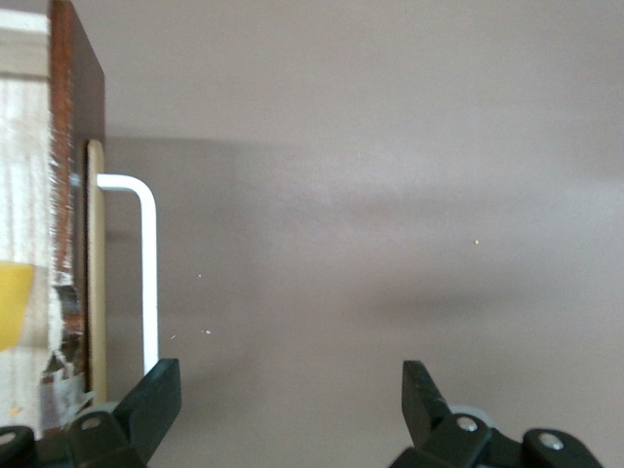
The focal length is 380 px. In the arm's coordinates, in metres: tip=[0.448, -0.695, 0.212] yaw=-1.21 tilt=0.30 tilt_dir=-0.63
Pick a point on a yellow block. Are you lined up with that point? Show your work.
Yellow block: pixel (16, 275)
Going straight down, the gripper lands at: (250, 318)
Gap right in the image ≈ -0.156 m
Gap up in the image ≈ 0.048 m
Image right, in the arm's axes = (cos(yaw), sin(yaw)) = (cos(-1.21), sin(-1.21)) = (0.353, -0.936)
Image up, in the arm's axes = (-sin(yaw), cos(yaw)) = (0.936, 0.353)
Move = gap right * image right + gap up * image up = -0.156 * (0.353, -0.936) + 0.048 * (0.936, 0.353) = (-0.010, 0.163) m
Target = tip + move = (0.448, -0.695) + (-0.010, 0.163) = (0.438, -0.532) m
Distance to move = sqrt((-0.010)^2 + 0.163^2) = 0.163 m
Lined up (within 0.02 m)? 0.163 >= 0.02, so no
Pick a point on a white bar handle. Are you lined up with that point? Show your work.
White bar handle: pixel (113, 182)
Going straight down, the gripper lands at: (250, 318)
Gap right in the image ≈ -0.089 m
Gap up in the image ≈ 0.100 m
Image right, in the arm's axes = (cos(yaw), sin(yaw)) = (cos(-1.21), sin(-1.21)) = (0.353, -0.936)
Image up, in the arm's axes = (-sin(yaw), cos(yaw)) = (0.936, 0.353)
Move = gap right * image right + gap up * image up = -0.089 * (0.353, -0.936) + 0.100 * (0.936, 0.353) = (0.062, 0.119) m
Target = tip + move = (0.448, -0.695) + (0.062, 0.119) = (0.510, -0.576) m
Distance to move = sqrt(0.062^2 + 0.119^2) = 0.134 m
Lined up (within 0.02 m)? 0.134 >= 0.02, so no
